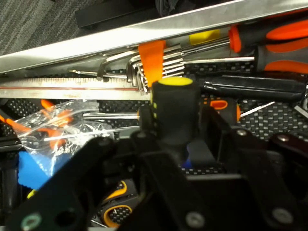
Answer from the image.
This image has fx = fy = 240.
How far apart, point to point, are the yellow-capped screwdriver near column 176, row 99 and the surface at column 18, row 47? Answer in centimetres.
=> About 143.4 centimetres.
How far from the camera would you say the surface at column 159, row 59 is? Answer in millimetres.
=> Approximately 307 millimetres.
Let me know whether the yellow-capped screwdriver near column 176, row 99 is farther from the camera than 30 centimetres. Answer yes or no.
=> No
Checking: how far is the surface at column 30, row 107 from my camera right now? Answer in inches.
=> Close to 14.2 inches.
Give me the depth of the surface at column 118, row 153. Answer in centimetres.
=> Approximately 11.2 centimetres.
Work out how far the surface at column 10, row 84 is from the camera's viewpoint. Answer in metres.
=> Close to 0.345 metres.
